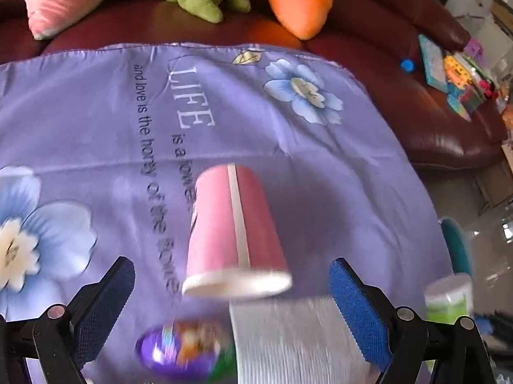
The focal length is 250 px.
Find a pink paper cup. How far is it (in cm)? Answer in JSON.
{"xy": [235, 253], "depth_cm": 14.1}
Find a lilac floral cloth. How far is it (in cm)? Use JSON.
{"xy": [50, 167], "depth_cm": 19.8}
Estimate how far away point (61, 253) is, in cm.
17.0
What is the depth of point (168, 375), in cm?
12.8
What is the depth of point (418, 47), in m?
0.853
